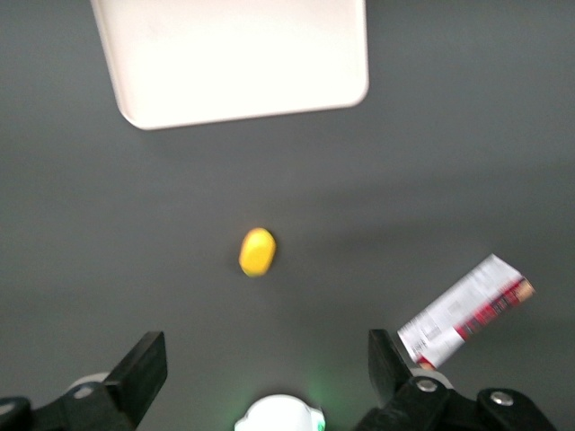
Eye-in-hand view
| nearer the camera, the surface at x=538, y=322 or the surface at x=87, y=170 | the surface at x=87, y=170 |
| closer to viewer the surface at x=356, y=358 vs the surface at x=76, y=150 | the surface at x=76, y=150 |
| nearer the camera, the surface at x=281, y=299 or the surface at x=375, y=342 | the surface at x=375, y=342 |
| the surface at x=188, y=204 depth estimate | 57.5 centimeters |
